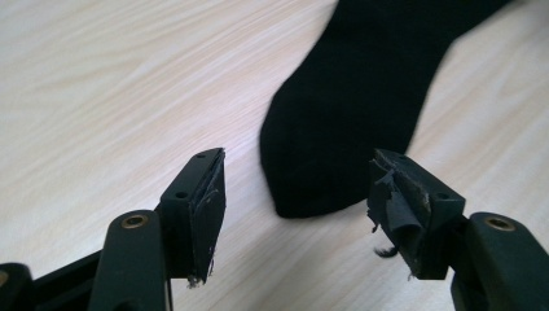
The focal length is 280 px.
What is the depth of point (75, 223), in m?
0.137
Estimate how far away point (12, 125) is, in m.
0.165
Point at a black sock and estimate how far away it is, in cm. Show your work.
Position in the image: (347, 101)
Endpoints: (310, 51), (414, 122)
Size in the image = √((414 - 310)² + (122 - 51)²) = 126 px
Actual size ≈ 8.3 cm
Distance from the camera = focal length · actual size / size in the image = 280 · 8.3 / 126 = 18.4 cm
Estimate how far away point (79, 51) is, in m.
0.196
